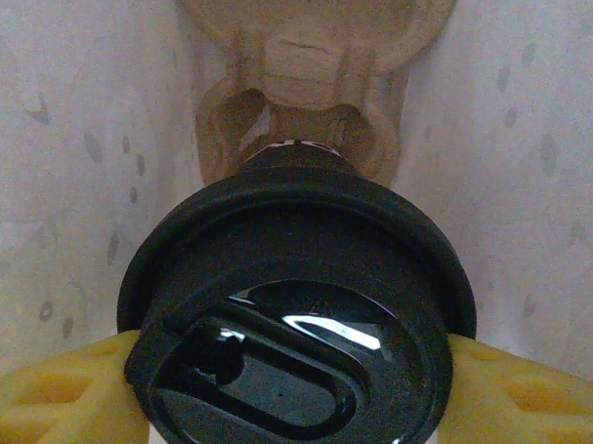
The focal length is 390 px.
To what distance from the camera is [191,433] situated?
0.080m

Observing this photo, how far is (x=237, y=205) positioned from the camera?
0.078 metres

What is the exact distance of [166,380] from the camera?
0.244 ft

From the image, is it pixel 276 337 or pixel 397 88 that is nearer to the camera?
pixel 276 337

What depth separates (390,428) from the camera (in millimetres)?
81

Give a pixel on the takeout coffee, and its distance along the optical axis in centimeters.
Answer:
(292, 306), 7.0 centimeters

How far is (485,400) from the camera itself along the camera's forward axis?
69mm

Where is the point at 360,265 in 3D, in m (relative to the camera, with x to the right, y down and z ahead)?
(0.011, 0.008, 0.069)

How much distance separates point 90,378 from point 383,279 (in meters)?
0.056

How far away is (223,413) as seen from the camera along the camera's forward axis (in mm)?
78

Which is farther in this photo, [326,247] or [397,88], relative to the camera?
[397,88]

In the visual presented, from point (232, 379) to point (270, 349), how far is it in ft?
0.035

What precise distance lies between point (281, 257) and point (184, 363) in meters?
0.029

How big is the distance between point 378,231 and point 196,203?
0.125ft

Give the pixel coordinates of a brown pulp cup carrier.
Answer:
(312, 42)

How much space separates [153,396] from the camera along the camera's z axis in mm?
75

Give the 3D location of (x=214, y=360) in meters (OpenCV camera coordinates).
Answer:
(-0.016, 0.027, 0.074)

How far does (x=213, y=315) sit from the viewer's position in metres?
0.070
